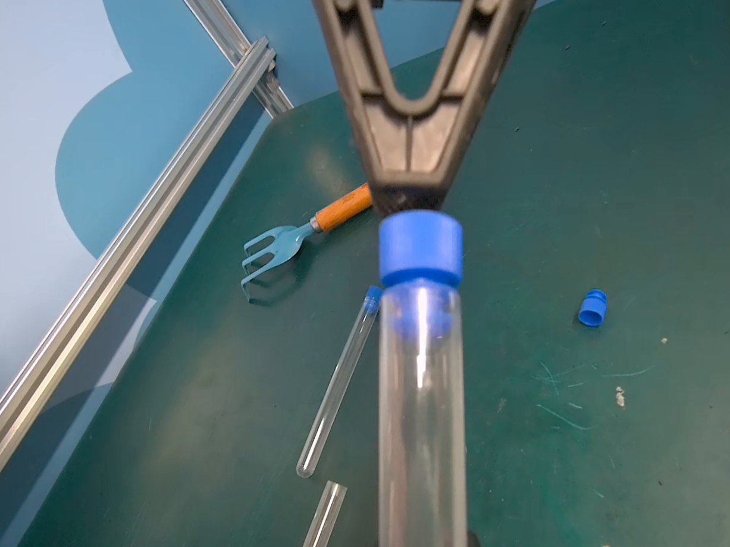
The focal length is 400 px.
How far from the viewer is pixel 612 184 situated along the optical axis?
29.7cm

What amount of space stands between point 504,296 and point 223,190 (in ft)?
1.655

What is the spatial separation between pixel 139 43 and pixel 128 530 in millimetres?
547

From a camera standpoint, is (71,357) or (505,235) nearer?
(505,235)

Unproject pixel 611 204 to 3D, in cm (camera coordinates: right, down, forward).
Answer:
(18.8, -4.8, 28.7)

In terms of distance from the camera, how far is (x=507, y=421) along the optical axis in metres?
0.236

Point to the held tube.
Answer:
(421, 424)

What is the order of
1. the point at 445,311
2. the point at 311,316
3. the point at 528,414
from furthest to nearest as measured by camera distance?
the point at 311,316
the point at 528,414
the point at 445,311

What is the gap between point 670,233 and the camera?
0.818 feet

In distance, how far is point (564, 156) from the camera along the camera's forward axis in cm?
34.3

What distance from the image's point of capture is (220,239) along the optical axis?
1.940ft

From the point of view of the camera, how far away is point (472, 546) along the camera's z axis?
6.9 cm

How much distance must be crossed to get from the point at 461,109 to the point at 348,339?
286 millimetres

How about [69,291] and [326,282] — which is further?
[69,291]

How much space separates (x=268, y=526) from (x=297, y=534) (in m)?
0.028

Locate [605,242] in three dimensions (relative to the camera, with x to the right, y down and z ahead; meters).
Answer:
(0.175, -0.021, 0.272)

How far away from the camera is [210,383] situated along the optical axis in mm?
418

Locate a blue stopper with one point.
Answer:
(419, 248)

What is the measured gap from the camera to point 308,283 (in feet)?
1.403
